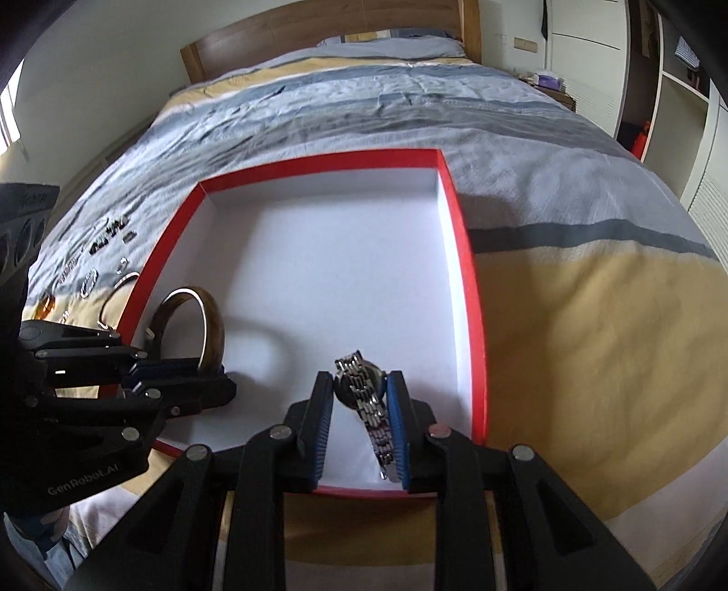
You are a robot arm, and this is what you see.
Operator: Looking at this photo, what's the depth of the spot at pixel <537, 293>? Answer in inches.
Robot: 5.5 inches.
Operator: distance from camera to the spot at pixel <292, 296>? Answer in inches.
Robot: 6.7 inches.
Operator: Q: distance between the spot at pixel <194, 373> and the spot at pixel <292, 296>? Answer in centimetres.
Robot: 7.6 centimetres.
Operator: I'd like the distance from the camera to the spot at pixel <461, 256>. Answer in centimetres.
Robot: 12.9 centimetres.
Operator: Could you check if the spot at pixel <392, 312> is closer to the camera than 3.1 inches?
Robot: No.
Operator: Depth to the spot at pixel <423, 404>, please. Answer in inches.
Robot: 3.8 inches.
